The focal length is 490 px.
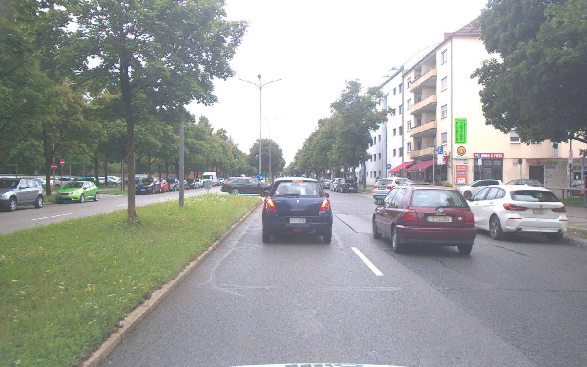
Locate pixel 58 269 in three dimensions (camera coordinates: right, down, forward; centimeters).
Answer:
(-329, 117, 678)

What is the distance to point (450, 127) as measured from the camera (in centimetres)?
5014

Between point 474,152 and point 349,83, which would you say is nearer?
point 474,152

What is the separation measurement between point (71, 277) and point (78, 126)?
3326 cm

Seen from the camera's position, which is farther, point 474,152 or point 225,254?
point 474,152

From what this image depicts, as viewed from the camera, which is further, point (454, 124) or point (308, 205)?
point (454, 124)

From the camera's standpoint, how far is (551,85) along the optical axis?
19.1 metres

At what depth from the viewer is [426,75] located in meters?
56.7

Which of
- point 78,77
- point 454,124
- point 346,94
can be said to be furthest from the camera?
point 346,94

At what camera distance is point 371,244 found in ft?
37.8

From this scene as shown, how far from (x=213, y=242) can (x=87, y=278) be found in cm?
426

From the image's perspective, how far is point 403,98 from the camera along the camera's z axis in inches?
2686

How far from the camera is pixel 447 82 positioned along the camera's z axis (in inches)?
2010

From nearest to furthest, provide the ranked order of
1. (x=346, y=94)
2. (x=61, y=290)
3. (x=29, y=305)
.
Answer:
(x=29, y=305), (x=61, y=290), (x=346, y=94)

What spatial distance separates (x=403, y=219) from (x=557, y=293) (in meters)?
3.19

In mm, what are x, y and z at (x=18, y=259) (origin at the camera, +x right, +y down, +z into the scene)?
(-4442, 1199, 7839)

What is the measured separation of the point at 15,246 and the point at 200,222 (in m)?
5.34

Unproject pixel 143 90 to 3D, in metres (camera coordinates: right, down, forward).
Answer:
(-3.82, -2.10, 12.17)

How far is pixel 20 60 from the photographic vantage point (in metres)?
5.73

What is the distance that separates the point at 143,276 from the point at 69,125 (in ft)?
120

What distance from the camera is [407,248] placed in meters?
9.85

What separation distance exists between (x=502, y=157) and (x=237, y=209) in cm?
3837

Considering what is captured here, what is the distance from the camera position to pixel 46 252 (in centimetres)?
887
